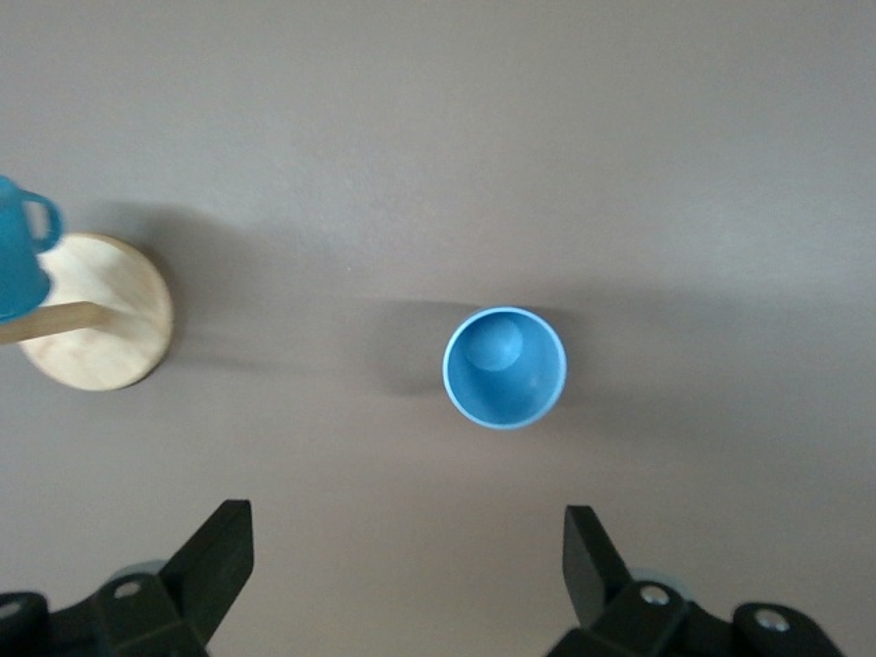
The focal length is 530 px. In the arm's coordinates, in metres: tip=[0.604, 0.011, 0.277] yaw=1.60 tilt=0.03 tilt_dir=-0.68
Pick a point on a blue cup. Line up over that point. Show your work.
Blue cup: pixel (504, 370)
Going straight down, the gripper lands at: (437, 371)
Offset right in the picture ~ 0.056 m
Offset up in the picture ~ 0.001 m
Picture right, in the arm's axes = (cos(yaw), sin(yaw)) = (cos(1.60), sin(1.60)) = (-0.029, 1.000)
Picture up, in the arm's axes = (-sin(yaw), cos(yaw)) = (-1.000, -0.029)
Move = offset right * picture right + offset up * picture up = 0.056 * (-0.029, 1.000) + 0.001 * (-1.000, -0.029) = (-0.003, 0.056) m
Goal = tip + move = (0.604, 0.011) + (-0.003, 0.056) = (0.601, 0.067) m
Distance to move = sqrt((-0.003)**2 + 0.056**2) = 0.056 m
Already lined up (within 0.02 m)? 0.056 >= 0.02, so no
